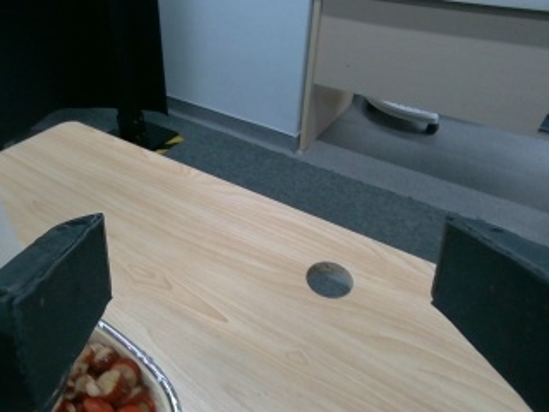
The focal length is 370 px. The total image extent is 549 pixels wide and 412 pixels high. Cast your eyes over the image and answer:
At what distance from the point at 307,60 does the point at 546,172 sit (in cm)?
112.2

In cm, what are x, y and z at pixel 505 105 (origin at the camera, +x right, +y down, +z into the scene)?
(71.7, -31.4, 123.5)

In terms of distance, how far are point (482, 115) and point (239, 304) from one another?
48.12 inches

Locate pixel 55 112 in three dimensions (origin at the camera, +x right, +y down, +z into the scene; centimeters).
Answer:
(-115.3, -49.4, 185.3)

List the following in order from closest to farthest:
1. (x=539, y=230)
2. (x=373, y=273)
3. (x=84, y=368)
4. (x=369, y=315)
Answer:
(x=84, y=368) → (x=369, y=315) → (x=373, y=273) → (x=539, y=230)

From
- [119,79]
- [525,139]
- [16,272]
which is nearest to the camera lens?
[16,272]

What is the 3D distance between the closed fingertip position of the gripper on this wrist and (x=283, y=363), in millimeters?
258

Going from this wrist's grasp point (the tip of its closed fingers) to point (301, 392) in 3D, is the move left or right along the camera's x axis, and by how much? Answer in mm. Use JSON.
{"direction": "right", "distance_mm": 24}

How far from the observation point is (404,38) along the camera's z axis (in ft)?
4.17

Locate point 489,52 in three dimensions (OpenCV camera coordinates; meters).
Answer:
(0.639, -0.459, 1.175)

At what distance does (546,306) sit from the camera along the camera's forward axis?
6.8cm

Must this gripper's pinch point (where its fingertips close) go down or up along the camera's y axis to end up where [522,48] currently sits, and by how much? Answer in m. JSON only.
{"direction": "up", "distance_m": 0.454}

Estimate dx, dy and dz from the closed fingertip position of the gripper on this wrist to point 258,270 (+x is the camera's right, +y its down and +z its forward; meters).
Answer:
(-0.016, 0.065, 0.300)

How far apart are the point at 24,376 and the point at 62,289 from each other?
16 millimetres

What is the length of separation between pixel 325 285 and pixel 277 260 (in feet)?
0.20

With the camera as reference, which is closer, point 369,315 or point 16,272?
point 16,272

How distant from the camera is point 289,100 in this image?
1.61 meters

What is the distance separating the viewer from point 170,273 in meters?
0.40

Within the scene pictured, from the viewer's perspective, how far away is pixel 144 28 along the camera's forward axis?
4.820ft

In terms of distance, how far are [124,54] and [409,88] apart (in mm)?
1125

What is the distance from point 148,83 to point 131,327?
151.0 centimetres

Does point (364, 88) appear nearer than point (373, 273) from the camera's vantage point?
No

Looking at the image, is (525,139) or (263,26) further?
(525,139)

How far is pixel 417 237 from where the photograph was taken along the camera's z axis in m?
1.33

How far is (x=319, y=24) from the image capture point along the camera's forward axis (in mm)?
1388

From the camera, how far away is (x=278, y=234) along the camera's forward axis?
459mm

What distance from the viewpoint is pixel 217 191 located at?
517mm
